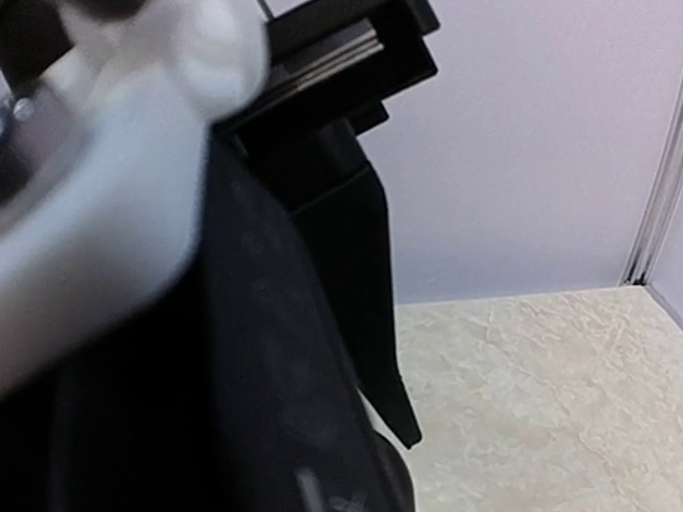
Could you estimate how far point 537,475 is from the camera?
0.407 metres

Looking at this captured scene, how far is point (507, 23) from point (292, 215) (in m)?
0.534

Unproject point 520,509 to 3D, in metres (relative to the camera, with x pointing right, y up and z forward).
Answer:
(0.150, -0.215, 0.376)

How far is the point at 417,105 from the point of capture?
55.0 cm

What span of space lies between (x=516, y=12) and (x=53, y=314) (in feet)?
1.912

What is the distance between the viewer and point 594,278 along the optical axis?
28.62 inches

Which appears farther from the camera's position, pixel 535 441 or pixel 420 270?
pixel 420 270

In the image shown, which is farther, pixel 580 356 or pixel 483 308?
pixel 483 308

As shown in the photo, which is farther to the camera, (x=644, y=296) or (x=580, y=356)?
(x=644, y=296)

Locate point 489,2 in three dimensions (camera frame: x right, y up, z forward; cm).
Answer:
(15.7, 28.0, 49.5)

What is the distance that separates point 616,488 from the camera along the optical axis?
38.5 centimetres

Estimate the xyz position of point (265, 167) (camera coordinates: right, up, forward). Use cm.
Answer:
(-1.2, 1.4, 7.9)

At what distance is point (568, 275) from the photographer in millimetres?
713

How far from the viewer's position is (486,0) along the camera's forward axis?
49.4 centimetres

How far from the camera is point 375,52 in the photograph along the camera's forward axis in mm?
79

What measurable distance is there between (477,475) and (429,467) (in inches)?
1.72

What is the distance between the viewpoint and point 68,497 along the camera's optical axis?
0.035 m

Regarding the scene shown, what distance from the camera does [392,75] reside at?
0.080m

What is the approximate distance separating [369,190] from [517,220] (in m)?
0.613

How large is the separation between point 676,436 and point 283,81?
54.8 centimetres

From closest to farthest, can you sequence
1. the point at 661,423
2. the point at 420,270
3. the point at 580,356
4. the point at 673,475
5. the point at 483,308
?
the point at 673,475 < the point at 661,423 < the point at 580,356 < the point at 483,308 < the point at 420,270

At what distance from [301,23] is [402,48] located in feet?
0.056

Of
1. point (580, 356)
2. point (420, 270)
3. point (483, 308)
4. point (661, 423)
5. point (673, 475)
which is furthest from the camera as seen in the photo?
point (420, 270)
